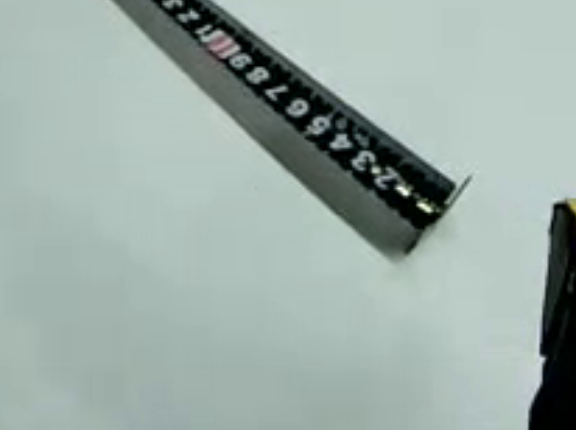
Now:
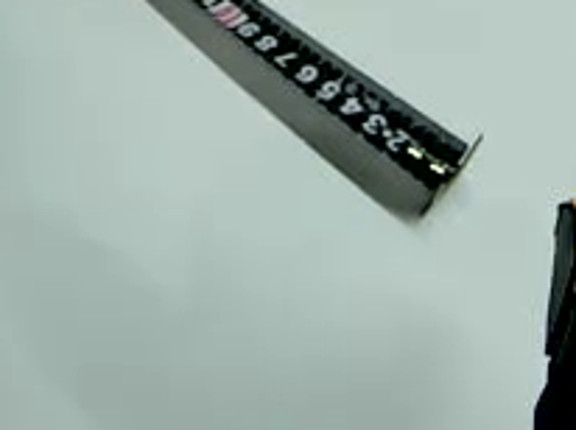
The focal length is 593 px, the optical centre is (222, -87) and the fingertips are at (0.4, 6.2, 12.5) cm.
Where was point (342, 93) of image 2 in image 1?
[332, 128]
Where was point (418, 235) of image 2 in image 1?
[402, 271]
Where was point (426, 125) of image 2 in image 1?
[414, 163]
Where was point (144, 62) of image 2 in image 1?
[134, 89]
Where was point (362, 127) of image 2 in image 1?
[350, 163]
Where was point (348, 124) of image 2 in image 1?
[336, 160]
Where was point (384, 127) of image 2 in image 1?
[373, 163]
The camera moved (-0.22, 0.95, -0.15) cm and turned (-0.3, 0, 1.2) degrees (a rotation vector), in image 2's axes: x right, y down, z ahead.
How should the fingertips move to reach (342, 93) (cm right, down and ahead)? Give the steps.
Same point in image 1: (332, 128)
Lens distortion: too large to triangulate
Depth ≈ 18.6 cm
Right of the camera ≈ 4.0 cm
Down from the camera ≈ 5.9 cm
Offset = (right, down, depth) - fingertips = (4.0, 5.9, 18.6) - (0.4, 6.2, 12.5) = (3.6, -0.3, 6.1) cm
Between the fingers? no
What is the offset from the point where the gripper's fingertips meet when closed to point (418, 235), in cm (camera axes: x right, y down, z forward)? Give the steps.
Same point in image 1: (402, 271)
Lens distortion: too large to triangulate
Depth ≈ 15.6 cm
Right of the camera ≈ 6.0 cm
Down from the camera ≈ 10.0 cm
Offset = (right, down, depth) - fingertips = (6.0, 10.0, 15.6) - (0.4, 6.2, 12.5) = (5.6, 3.8, 3.1) cm
Between the fingers? no
